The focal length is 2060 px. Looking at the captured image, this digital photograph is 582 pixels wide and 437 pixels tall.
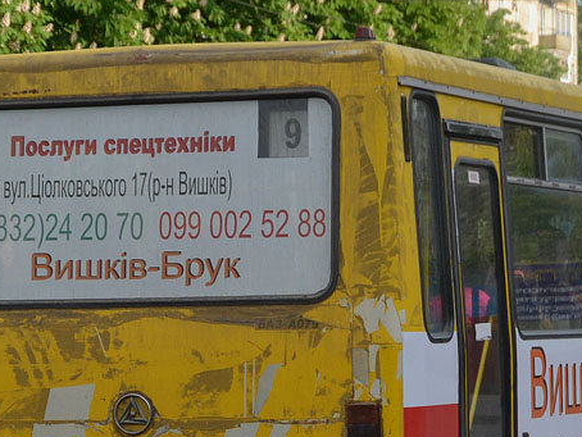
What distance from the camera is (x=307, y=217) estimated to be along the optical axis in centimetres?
702

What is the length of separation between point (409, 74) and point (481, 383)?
118 centimetres

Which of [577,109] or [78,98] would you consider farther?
[577,109]

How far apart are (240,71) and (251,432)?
124 centimetres

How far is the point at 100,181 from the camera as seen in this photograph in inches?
287

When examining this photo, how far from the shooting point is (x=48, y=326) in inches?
283

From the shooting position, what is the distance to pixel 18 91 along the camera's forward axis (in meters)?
7.35

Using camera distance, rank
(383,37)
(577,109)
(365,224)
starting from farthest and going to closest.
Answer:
(383,37), (577,109), (365,224)

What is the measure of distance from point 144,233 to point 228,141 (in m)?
0.44

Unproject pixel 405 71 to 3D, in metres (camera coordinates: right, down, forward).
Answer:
(0.39, -0.50, 7.03)

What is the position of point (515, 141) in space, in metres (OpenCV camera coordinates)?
(0.87, -0.30, 7.99)

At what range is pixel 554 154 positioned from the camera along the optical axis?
8364 millimetres

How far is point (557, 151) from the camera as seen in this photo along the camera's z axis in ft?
27.5

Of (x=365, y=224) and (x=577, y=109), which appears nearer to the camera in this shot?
(x=365, y=224)

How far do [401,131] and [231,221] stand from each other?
67 centimetres

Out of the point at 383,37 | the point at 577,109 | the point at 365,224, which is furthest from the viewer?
the point at 383,37

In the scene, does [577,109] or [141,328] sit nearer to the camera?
[141,328]

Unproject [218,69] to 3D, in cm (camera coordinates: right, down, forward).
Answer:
(-25, -51, 713)

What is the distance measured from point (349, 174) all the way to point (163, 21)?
30397 millimetres

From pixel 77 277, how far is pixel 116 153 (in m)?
0.46

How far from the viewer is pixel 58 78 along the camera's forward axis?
730 cm

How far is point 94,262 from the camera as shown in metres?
7.24

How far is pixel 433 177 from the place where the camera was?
7.22 meters
